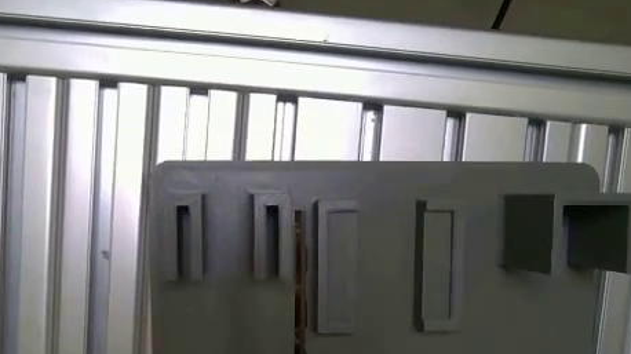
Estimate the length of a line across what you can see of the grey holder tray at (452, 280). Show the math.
Physical size ≈ 20.7 cm
Edges: (152, 306), (591, 331)
Apparent size = √((591 - 152)² + (331 - 306)²) = 440 px
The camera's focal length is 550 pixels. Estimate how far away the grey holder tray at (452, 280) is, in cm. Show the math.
Distance = focal length × physical size / apparent size = 550 × 20.7 / 440 = 25.9 cm
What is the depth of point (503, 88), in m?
0.251
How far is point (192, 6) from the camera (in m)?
0.237
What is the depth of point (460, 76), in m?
0.252
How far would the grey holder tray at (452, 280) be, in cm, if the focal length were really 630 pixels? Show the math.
Distance = focal length × physical size / apparent size = 630 × 20.7 / 440 = 29.6 cm
